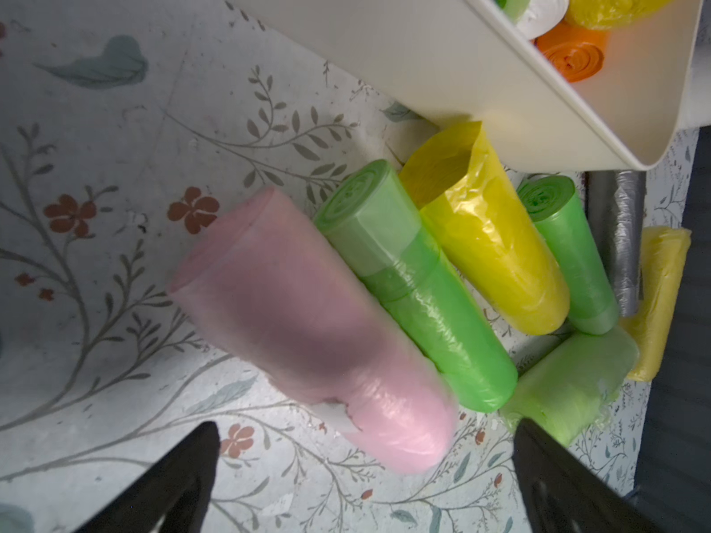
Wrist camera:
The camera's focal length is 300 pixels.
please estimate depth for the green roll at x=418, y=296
129 mm.
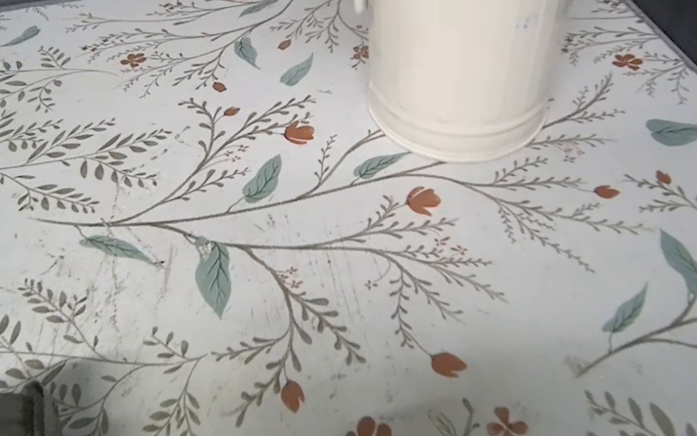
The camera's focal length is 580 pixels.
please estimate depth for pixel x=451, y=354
232 mm.
